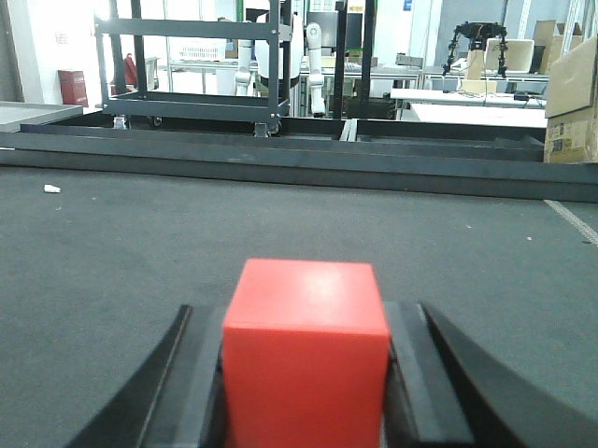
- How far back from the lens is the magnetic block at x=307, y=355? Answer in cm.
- 8.7 cm
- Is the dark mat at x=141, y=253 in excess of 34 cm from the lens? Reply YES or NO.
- YES
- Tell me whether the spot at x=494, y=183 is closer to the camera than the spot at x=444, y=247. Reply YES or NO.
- NO
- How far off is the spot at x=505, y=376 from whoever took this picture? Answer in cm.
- 8.1 cm
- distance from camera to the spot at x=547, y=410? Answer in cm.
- 7.1 cm
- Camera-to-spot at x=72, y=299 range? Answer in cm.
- 56.3 cm
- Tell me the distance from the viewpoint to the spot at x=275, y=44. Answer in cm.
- 150.6 cm
